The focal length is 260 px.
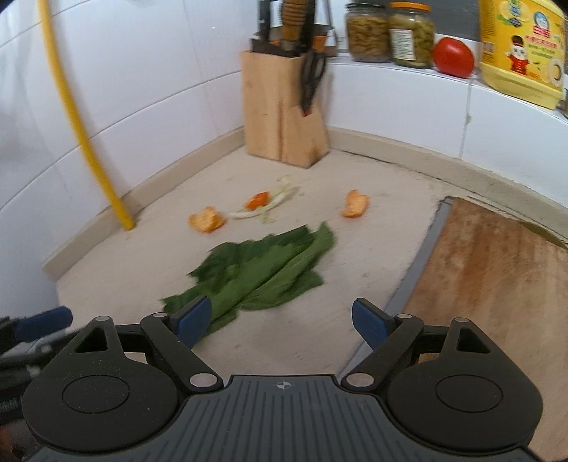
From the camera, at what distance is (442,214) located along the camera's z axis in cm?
30.0

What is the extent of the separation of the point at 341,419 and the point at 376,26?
48.7 cm

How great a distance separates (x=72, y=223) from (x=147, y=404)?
46.5 centimetres

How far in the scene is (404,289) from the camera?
0.239m

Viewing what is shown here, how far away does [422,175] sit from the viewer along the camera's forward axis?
1.250 ft

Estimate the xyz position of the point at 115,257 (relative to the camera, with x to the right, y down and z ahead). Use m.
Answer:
(-0.264, 0.024, 0.356)

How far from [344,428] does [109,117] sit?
0.486 m

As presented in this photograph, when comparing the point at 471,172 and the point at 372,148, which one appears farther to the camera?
the point at 372,148

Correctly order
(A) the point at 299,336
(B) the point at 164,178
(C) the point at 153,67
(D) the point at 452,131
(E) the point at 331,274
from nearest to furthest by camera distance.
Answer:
1. (A) the point at 299,336
2. (E) the point at 331,274
3. (D) the point at 452,131
4. (C) the point at 153,67
5. (B) the point at 164,178

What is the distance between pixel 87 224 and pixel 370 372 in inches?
19.23

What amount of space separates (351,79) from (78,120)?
45.0 cm

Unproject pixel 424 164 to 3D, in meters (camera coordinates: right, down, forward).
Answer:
(0.227, -0.124, 0.372)

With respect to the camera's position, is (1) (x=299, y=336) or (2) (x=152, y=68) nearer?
(1) (x=299, y=336)

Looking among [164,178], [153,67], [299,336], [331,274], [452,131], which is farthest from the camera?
[164,178]

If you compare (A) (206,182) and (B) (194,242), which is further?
(A) (206,182)

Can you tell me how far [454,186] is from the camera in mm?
350

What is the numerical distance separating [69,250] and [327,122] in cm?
53.3

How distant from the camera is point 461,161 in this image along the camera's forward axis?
32.9 cm

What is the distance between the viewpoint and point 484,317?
0.591 ft

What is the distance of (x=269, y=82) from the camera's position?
1.200 feet

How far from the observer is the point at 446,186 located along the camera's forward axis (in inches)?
13.94

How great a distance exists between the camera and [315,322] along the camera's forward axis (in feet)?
0.786

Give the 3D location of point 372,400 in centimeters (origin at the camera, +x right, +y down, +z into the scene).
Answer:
(2.0, 3.5, 4.8)
